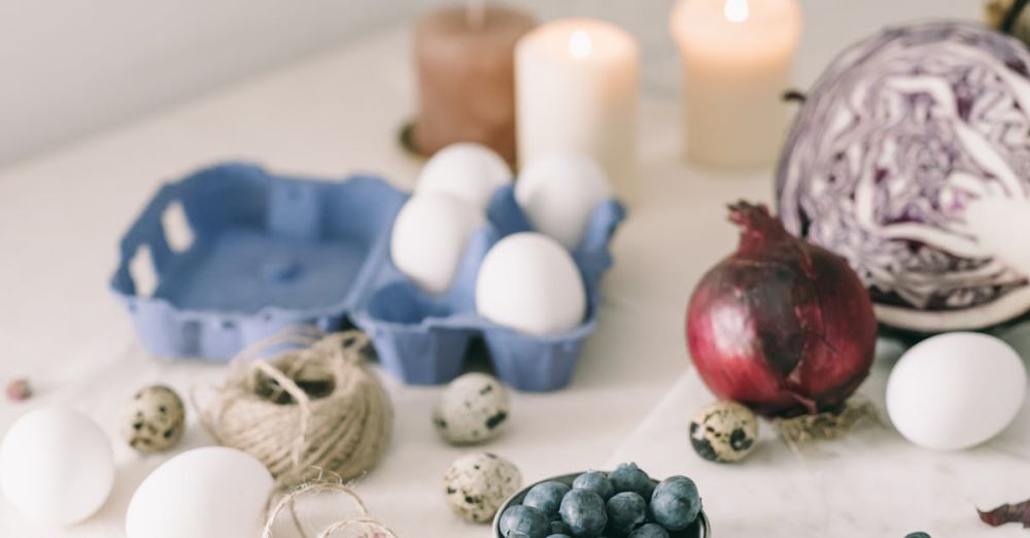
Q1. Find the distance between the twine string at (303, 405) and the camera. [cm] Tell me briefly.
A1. 76.9 cm, roughly.

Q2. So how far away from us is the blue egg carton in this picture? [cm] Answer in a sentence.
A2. I'd estimate 91.2 cm.

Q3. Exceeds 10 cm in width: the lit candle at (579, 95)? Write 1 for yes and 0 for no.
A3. 0

